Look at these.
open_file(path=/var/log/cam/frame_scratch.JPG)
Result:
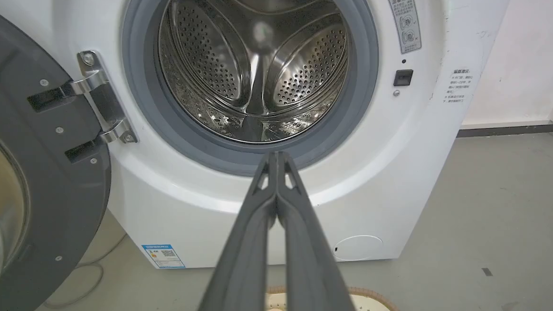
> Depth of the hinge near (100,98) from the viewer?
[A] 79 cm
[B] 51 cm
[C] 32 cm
C
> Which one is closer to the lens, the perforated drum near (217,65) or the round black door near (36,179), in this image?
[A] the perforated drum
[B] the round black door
B
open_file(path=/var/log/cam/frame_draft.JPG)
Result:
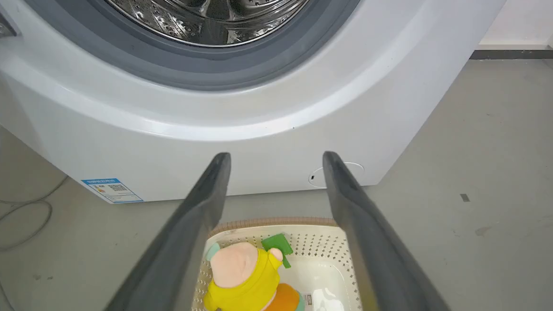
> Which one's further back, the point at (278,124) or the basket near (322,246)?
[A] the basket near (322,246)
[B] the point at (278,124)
A
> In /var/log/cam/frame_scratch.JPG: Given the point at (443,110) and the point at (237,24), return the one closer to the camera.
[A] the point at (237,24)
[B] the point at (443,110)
B
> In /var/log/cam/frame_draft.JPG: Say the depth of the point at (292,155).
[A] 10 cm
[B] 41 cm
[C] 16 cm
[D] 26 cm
B
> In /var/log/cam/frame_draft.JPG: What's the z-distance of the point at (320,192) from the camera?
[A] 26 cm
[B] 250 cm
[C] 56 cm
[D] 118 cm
C
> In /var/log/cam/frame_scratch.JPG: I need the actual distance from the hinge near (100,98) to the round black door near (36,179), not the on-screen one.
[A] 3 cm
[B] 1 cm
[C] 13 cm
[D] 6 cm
C
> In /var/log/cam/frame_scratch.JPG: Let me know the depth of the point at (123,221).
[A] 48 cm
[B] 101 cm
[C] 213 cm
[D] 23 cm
A
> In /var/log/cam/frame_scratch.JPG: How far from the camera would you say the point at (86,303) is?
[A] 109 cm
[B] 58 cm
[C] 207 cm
B
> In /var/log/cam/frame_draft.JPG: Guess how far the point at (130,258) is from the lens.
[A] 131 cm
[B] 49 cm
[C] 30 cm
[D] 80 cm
B
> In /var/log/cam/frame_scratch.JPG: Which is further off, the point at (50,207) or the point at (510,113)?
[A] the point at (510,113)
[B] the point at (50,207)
A
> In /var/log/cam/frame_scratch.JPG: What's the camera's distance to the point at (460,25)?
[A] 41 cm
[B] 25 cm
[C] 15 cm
B
